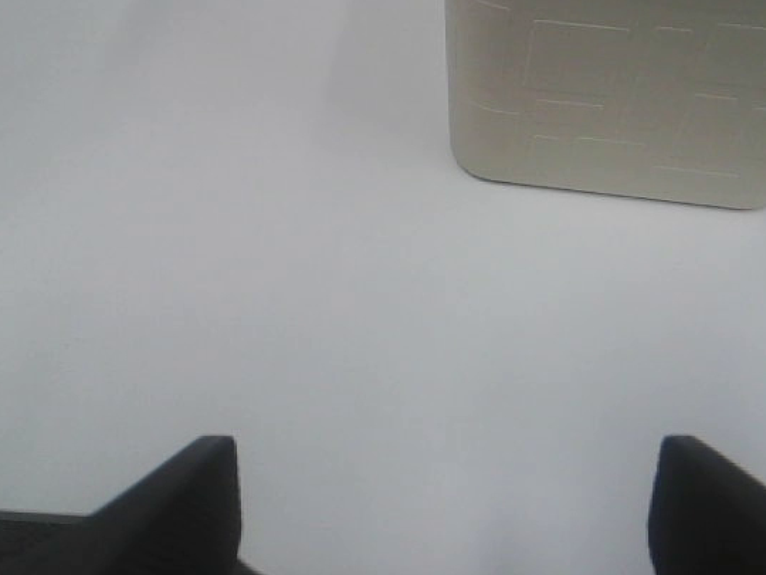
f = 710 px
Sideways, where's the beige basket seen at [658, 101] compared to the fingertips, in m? Right: 0.097 m
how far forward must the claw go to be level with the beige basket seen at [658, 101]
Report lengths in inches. Around 8.6 in
